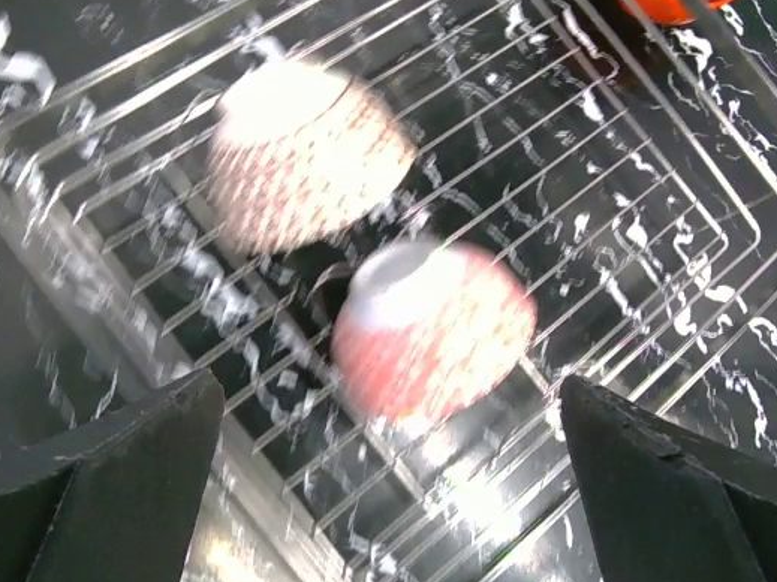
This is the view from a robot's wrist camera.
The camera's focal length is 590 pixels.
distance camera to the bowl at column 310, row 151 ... 10.8 inches
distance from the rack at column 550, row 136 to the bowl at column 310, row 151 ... 9.8 inches
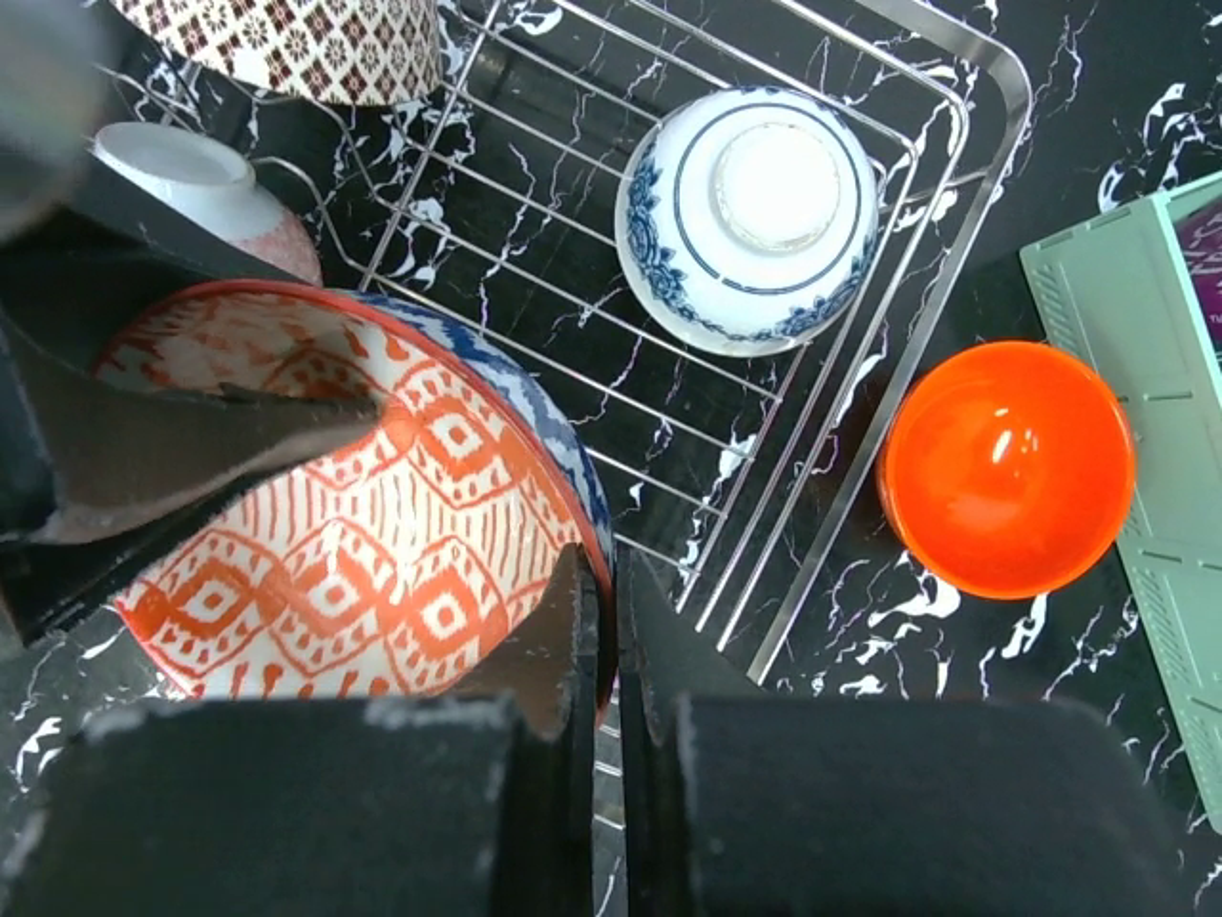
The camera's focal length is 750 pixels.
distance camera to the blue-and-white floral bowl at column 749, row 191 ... 11.1 inches
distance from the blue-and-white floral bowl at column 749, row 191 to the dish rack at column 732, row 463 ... 5.4 inches
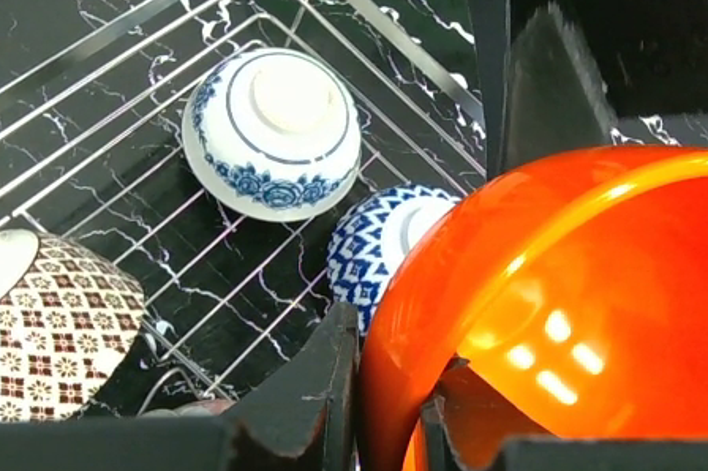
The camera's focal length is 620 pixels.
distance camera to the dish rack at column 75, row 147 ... 15.4 inches
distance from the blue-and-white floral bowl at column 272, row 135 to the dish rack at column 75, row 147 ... 5.4 inches
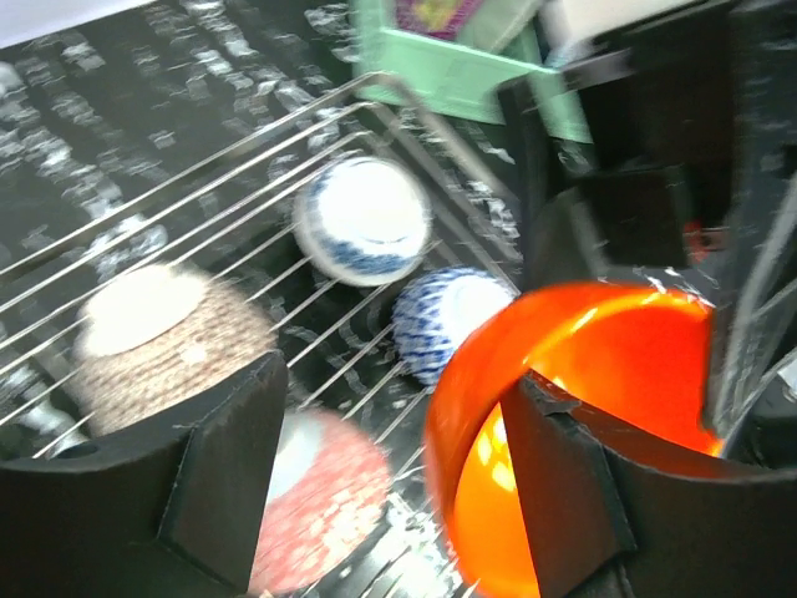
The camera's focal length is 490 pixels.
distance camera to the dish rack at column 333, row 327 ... 16.7 inches
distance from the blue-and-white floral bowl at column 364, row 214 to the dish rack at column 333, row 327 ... 4.1 inches
